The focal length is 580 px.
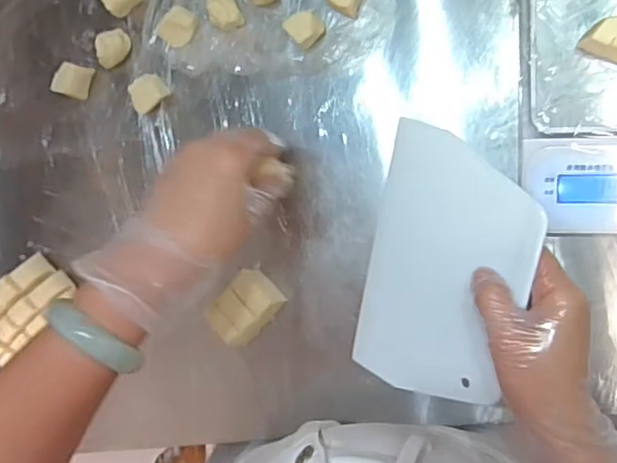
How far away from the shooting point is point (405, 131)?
395 mm

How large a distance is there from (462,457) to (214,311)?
232 mm

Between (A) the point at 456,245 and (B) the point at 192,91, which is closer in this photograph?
(A) the point at 456,245

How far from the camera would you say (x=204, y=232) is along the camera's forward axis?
380 mm

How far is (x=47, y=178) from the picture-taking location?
0.58m

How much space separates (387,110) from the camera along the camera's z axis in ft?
1.54

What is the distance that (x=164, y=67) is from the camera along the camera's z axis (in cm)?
52.9

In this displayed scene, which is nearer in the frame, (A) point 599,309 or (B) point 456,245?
(B) point 456,245

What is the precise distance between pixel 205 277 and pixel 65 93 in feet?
0.87

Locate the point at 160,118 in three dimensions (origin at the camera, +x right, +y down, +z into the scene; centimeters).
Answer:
(-12.5, -10.1, 53.3)

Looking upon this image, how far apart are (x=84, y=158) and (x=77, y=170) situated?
1.3 centimetres

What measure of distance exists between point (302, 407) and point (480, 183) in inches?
10.84

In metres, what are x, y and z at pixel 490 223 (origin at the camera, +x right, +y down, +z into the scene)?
(0.115, -0.005, 0.350)

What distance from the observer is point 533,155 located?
398 mm

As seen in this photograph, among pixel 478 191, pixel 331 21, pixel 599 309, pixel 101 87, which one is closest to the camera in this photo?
pixel 478 191

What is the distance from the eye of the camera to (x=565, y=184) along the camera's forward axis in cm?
40.0

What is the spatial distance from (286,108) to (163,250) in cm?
19.0

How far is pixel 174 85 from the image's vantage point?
0.53 m

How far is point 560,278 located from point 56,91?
45.4cm

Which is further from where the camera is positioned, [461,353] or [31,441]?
[461,353]

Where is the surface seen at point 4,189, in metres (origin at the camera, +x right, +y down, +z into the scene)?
(-0.280, -0.043, 0.607)

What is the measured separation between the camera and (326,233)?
494 mm

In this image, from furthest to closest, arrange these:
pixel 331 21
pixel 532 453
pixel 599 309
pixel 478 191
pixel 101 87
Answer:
pixel 101 87 > pixel 331 21 > pixel 599 309 > pixel 478 191 > pixel 532 453
